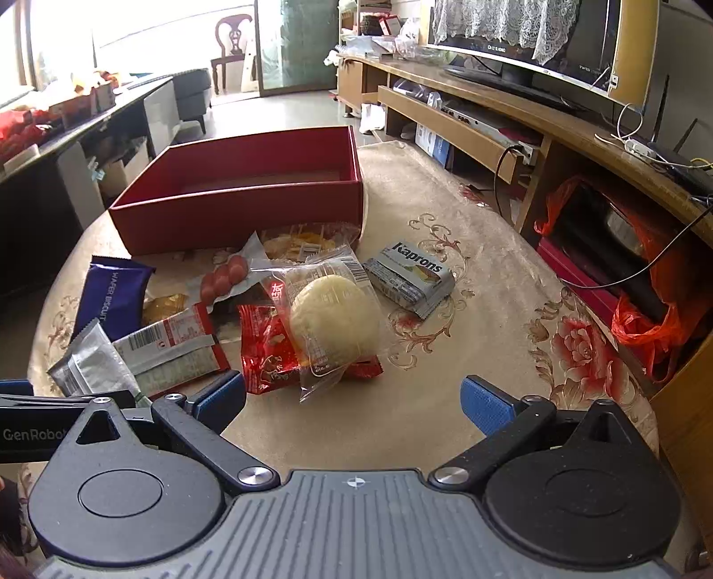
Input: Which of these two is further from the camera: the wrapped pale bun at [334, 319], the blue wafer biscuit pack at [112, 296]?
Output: the blue wafer biscuit pack
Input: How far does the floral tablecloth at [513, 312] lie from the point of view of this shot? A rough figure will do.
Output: approx. 0.28m
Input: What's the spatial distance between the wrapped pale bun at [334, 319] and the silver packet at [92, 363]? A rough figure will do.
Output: approx. 0.20m
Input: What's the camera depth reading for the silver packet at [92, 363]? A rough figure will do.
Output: approx. 0.20m
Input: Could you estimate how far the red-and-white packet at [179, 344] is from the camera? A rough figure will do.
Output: approx. 0.23m
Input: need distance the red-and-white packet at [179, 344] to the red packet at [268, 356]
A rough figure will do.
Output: approx. 0.08m
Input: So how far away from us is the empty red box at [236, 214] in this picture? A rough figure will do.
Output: approx. 0.31m
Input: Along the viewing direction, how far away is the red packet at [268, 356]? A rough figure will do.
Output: approx. 0.22m
